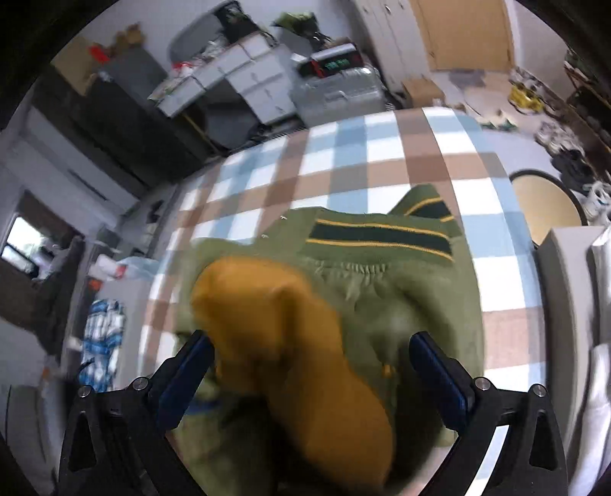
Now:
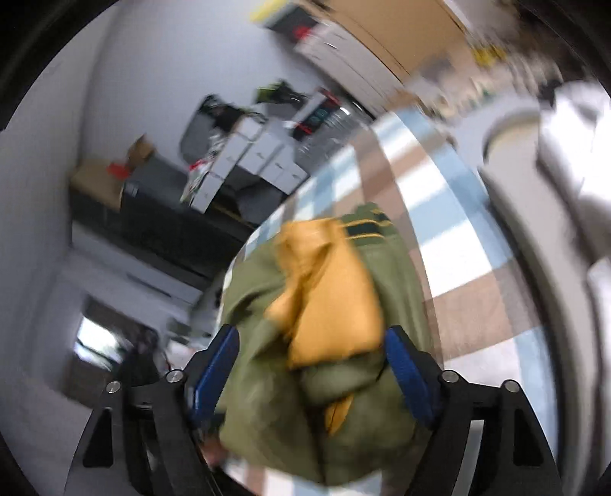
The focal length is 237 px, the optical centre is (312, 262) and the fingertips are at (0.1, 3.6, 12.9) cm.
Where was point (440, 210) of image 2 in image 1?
[492, 233]
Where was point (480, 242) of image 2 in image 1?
[521, 281]
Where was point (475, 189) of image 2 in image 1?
[525, 233]
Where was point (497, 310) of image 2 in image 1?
[522, 340]
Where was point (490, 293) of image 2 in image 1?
[520, 325]
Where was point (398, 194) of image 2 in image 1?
[451, 191]
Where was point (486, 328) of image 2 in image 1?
[512, 351]
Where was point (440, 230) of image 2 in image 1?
[490, 253]
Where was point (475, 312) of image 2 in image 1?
[506, 335]
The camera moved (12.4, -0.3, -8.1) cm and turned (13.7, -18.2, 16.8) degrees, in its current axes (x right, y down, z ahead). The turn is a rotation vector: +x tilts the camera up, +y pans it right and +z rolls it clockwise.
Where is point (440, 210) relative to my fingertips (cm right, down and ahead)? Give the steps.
In image 1: (492, 233)
Lens distortion: too large to triangulate
Depth by eye ≈ 24.2 cm
Right of the camera ≈ 14.8 cm
Down from the camera ≈ -6.0 cm
Offset = (right, down, depth) − fingertips = (14.8, -6.0, 24.2) − (0.1, 3.6, 12.9) = (14.7, -9.6, 11.3) cm
Would the fingertips close on that exact spot? no
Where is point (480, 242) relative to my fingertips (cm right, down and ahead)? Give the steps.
In image 1: (521, 281)
Lens distortion: too large to triangulate
Depth by eye ≈ 18.8 cm
Right of the camera ≈ 16.3 cm
Down from the camera ≈ -1.9 cm
Offset = (right, down, depth) − fingertips = (16.3, -1.9, 18.8) − (0.1, 3.6, 12.9) = (16.2, -5.5, 5.9) cm
Would the fingertips close on that exact spot? no
